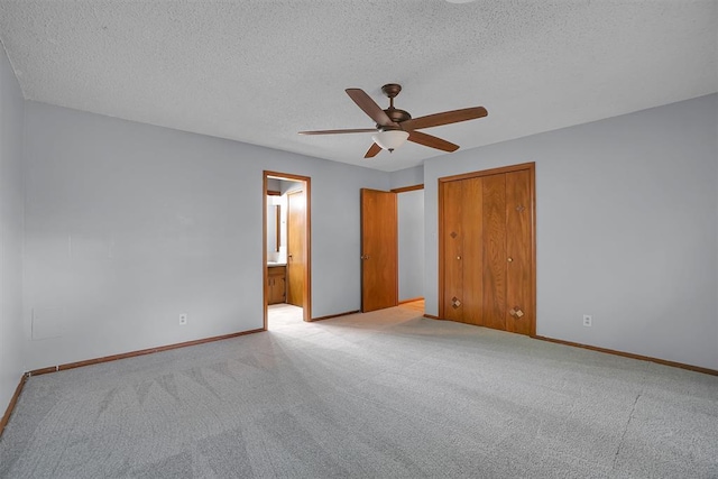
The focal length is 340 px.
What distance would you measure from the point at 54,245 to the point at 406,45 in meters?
3.46

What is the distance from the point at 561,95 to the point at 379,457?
125 inches

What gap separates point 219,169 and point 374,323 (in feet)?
9.48

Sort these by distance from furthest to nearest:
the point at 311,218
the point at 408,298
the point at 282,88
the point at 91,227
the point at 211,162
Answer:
the point at 408,298, the point at 311,218, the point at 211,162, the point at 91,227, the point at 282,88

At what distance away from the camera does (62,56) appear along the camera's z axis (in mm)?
2316

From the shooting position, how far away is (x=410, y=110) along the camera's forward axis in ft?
10.6

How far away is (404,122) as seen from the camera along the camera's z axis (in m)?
2.59

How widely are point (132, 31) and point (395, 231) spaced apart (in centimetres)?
468

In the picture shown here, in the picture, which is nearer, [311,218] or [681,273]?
[681,273]

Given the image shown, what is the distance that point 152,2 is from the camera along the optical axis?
1.80 metres

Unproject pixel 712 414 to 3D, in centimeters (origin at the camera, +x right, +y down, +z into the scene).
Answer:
(238, 118, 229)

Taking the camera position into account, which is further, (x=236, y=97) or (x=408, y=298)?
(x=408, y=298)

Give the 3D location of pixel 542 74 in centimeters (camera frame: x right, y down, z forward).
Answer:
(140, -126, 260)

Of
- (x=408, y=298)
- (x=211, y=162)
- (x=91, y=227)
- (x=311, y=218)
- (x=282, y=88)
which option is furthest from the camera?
(x=408, y=298)

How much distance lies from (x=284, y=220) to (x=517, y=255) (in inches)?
164

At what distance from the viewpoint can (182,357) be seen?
11.3 ft

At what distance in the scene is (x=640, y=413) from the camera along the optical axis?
2318 mm

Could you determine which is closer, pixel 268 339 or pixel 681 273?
pixel 681 273

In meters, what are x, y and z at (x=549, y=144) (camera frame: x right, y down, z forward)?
(2.22, -1.11, 3.97)

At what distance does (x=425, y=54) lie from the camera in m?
2.29

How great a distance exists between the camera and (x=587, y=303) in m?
3.69

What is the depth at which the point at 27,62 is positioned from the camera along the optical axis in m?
2.38

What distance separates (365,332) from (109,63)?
143 inches
